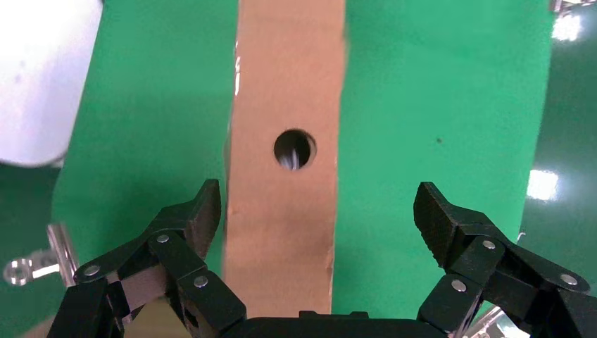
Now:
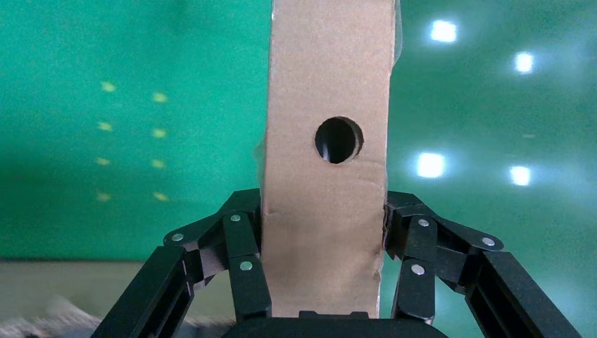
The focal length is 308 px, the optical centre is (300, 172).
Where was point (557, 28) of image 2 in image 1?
out of view
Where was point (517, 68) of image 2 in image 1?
out of view
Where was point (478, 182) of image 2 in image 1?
out of view
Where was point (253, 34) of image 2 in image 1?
[405, 31]
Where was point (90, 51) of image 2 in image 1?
[219, 57]
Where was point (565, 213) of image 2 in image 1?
out of view
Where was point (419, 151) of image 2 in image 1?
out of view
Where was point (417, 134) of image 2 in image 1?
out of view
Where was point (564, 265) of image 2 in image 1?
out of view
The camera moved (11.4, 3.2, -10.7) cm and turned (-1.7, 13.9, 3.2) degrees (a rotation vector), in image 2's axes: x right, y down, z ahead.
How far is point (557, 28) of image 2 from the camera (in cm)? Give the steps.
Match in image 1: out of view, so can't triangulate
Depth by eye ~ 77.0 cm
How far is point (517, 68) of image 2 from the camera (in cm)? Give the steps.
Match in image 1: out of view, so can't triangulate
Depth by eye ~ 72.9 cm
